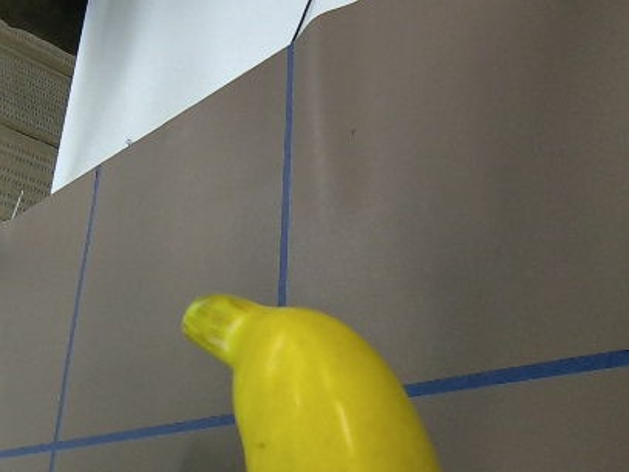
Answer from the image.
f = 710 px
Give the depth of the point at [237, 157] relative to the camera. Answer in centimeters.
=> 78.8 cm
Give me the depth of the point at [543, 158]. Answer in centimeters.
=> 51.4 cm
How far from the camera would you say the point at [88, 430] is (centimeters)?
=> 83.2 cm
